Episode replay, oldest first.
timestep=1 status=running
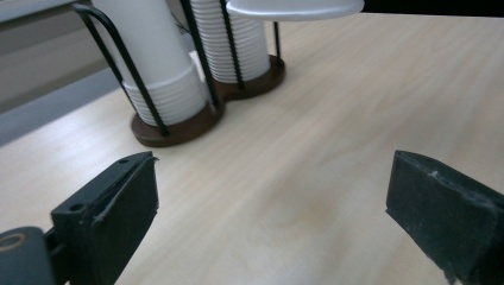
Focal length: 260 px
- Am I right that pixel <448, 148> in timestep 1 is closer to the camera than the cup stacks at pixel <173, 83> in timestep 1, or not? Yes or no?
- yes
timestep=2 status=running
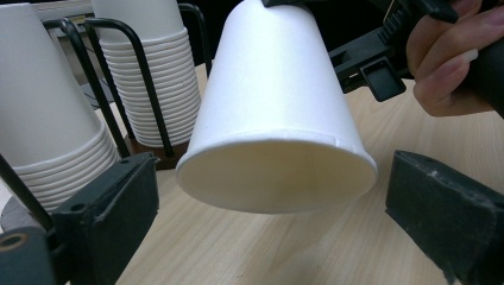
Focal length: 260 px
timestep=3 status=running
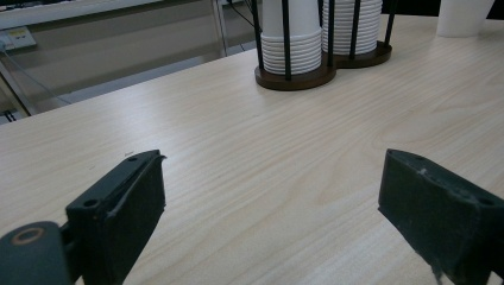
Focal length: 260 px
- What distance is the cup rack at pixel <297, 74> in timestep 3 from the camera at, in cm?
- I'd say 31.3 cm.
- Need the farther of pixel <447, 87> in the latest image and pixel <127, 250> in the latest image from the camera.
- The more distant is pixel <447, 87> in the latest image.
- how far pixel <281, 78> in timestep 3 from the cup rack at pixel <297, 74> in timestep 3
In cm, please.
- 2.2 cm or so.
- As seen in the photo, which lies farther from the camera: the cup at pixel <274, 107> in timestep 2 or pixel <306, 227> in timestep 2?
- Pixel <306, 227> in timestep 2 is further.
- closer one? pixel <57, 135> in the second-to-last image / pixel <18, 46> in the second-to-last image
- Pixel <18, 46> in the second-to-last image, it seems.
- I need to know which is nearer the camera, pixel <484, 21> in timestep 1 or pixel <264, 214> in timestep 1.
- That would be pixel <264, 214> in timestep 1.
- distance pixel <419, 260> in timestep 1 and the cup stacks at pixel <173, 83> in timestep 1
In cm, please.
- Around 22.5 cm, point to point.
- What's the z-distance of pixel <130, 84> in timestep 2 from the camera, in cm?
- About 21.2 cm from the camera.
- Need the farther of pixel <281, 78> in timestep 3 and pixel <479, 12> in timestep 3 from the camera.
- Pixel <479, 12> in timestep 3 is farther.
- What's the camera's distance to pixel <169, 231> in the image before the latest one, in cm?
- I'd estimate 18.1 cm.
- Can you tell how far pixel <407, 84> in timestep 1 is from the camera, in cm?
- Around 26.4 cm.
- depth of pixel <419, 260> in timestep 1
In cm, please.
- I'd estimate 13.8 cm.
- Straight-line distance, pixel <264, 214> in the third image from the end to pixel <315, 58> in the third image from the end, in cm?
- Approximately 24.8 cm.
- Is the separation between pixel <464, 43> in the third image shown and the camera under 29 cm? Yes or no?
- no
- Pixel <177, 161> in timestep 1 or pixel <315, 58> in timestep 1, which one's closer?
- Pixel <177, 161> in timestep 1 is closest.
